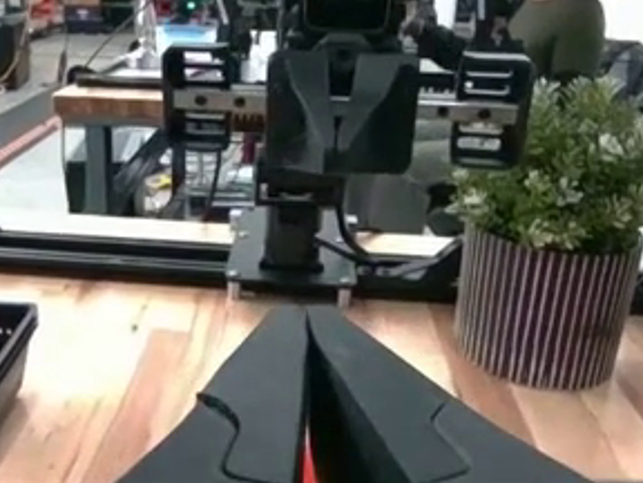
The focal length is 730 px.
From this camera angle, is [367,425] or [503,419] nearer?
[367,425]

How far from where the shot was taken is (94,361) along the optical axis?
574mm

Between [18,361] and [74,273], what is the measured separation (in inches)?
9.05

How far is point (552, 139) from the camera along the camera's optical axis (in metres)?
0.543

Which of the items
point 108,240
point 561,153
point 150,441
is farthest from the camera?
point 108,240

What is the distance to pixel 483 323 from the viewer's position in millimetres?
600

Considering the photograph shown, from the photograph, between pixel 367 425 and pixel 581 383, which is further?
pixel 581 383

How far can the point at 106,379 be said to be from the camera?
0.552 m

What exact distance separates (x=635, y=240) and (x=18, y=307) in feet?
1.483

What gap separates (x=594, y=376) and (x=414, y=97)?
13.20 inches

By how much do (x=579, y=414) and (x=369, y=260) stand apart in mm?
244

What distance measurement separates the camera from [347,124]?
36.6 cm

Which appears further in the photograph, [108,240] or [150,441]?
[108,240]

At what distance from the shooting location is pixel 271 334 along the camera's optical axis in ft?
0.308

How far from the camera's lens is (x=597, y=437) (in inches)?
21.21

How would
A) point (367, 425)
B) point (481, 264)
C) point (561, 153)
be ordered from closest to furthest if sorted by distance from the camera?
point (367, 425) < point (561, 153) < point (481, 264)

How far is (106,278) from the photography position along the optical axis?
0.712 metres

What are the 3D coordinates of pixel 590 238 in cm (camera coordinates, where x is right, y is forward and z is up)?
(18.9, 53.5, 0.3)

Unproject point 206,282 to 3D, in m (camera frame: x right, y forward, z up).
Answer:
(-0.116, 0.716, -0.041)

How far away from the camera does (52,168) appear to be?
3574mm

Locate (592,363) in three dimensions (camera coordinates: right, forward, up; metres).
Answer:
(0.208, 0.589, -0.094)

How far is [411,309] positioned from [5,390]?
14.78 inches

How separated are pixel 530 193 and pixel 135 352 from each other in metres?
0.334
